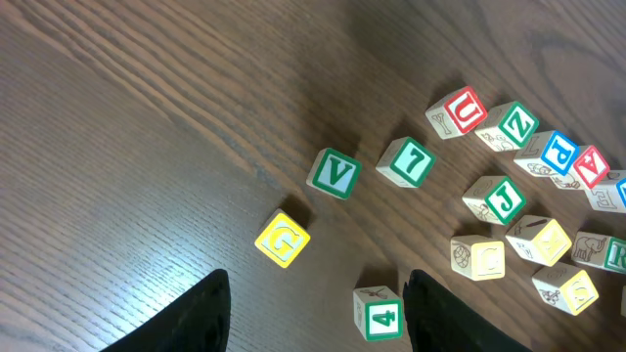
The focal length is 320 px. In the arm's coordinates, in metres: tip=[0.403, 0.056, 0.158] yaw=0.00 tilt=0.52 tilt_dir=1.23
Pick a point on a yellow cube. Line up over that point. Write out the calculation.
Yellow cube: at (284, 239)
Where the gripper would land: (277, 229)
Gap right in the picture ≈ 0.005 m
Gap up in the picture ≈ -0.007 m
Picture right, in the arm's axes = (cos(yaw), sin(yaw)) = (cos(0.00), sin(0.00)) = (1.000, 0.000)
Picture up, in the arm's axes = (-sin(yaw), cos(yaw)) = (0.000, 1.000)
Move = gap right × picture right + gap up × picture up = 0.005 × (1.000, 0.000) + (-0.007) × (0.000, 1.000) = (0.005, -0.007) m
Goal = tip + move = (0.403, 0.056) + (0.005, -0.007) = (0.408, 0.049) m
Length of the move = √(0.005² + (-0.007)²) = 0.009 m
Already lined up (within 0.02 m)? 0.009 < 0.02, so yes
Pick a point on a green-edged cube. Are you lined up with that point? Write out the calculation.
Green-edged cube: at (407, 161)
Where the gripper would land: (277, 229)
Gap right in the picture ≈ 0.098 m
Gap up in the picture ≈ 0.051 m
Picture right, in the arm's axes = (cos(yaw), sin(yaw)) = (cos(0.00), sin(0.00)) = (1.000, 0.000)
Picture up, in the arm's axes = (-sin(yaw), cos(yaw)) = (0.000, 1.000)
Move = gap right × picture right + gap up × picture up = 0.098 × (1.000, 0.000) + 0.051 × (0.000, 1.000) = (0.098, 0.051) m
Goal = tip + move = (0.403, 0.056) + (0.098, 0.051) = (0.501, 0.107) m
Length of the move = √(0.098² + 0.051²) = 0.110 m
Lined up (within 0.02 m)? 0.110 ≥ 0.02, so no
